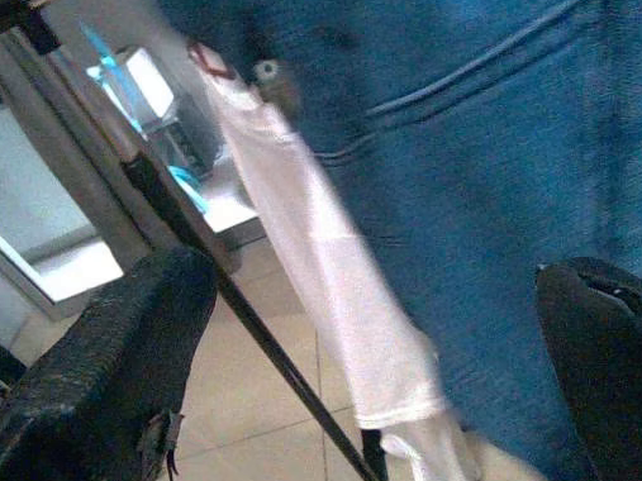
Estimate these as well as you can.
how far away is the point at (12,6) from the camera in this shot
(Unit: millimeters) Around 464 mm.
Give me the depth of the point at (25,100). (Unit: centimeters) Approximately 113.8 cm.
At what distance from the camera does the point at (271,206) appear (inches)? About 21.1 in from the camera.
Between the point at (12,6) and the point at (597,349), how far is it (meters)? approx 0.550 m
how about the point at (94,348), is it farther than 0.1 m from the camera No
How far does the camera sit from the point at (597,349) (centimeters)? 8.1 cm, roughly.
